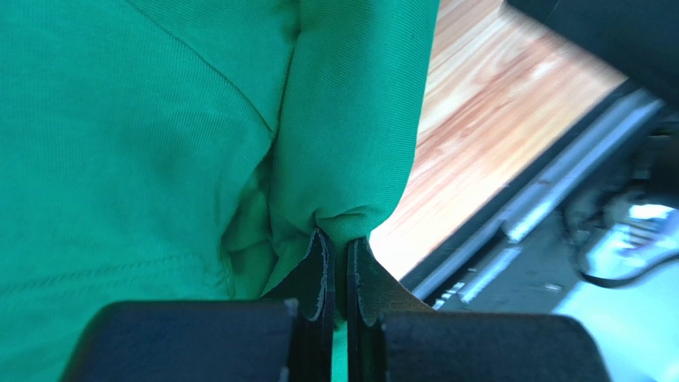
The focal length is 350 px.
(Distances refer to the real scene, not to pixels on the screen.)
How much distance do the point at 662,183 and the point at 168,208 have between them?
0.341m

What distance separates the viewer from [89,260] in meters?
0.125

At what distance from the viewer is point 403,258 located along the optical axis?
20.6 centimetres

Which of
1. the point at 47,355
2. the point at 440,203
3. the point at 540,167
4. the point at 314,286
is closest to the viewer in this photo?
the point at 314,286

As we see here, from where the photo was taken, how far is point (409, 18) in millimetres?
120

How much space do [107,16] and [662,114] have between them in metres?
0.367

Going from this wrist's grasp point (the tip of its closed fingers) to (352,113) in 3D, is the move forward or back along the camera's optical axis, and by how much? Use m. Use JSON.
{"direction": "back", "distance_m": 0.027}

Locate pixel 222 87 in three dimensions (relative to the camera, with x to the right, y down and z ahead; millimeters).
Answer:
(-46, -40, 130)

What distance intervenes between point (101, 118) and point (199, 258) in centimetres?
6.2

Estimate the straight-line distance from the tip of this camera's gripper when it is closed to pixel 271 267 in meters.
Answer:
0.036

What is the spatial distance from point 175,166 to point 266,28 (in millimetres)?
63

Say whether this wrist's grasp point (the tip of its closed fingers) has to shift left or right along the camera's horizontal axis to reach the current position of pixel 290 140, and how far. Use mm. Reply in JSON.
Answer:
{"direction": "left", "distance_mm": 20}

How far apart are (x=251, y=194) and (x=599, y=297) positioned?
1.158 ft

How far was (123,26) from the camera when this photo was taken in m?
0.111

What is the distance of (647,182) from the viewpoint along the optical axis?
0.896 ft

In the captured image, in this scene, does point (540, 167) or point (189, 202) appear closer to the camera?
point (189, 202)

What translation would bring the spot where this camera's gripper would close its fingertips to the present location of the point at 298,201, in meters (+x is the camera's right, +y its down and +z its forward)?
(-0.017, -0.016, -0.015)

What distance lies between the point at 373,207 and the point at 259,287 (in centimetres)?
6.8

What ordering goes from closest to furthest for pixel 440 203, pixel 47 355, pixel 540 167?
pixel 47 355 → pixel 440 203 → pixel 540 167

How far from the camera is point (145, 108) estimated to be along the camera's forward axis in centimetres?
12.1

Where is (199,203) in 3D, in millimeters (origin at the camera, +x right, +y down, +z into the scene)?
(-58, 4, 137)

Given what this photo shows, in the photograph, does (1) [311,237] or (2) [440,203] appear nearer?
(1) [311,237]

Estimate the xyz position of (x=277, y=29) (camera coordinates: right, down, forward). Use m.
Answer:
(-0.026, -0.065, 0.135)

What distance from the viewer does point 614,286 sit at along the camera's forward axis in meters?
0.242

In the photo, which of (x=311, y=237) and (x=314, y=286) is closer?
(x=314, y=286)

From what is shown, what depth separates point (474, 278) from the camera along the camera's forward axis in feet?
0.787

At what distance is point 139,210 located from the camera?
12.9 centimetres
